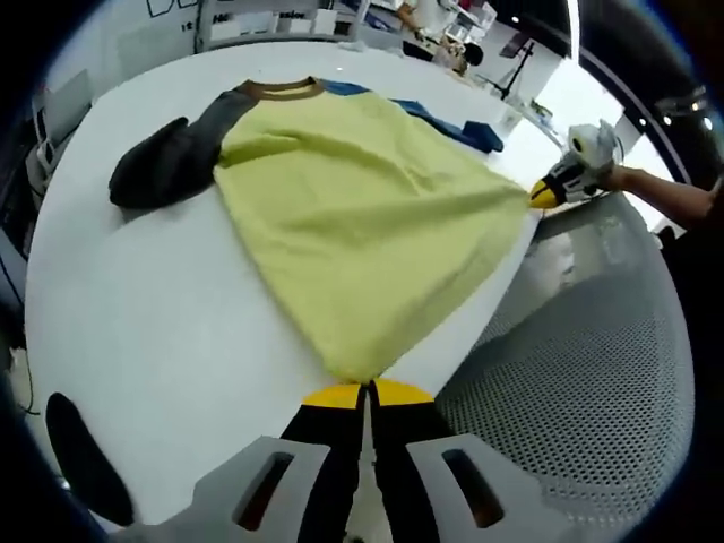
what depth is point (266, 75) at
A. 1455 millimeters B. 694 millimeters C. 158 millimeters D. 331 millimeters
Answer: D.
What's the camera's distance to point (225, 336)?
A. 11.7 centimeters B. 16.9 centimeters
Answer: A.
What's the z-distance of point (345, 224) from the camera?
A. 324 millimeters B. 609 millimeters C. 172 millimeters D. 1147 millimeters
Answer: C.
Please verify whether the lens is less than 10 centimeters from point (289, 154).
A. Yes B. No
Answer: B.
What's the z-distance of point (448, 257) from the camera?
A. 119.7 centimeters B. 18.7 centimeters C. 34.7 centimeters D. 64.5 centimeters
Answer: B.
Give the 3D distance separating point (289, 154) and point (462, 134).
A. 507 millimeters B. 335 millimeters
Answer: B.
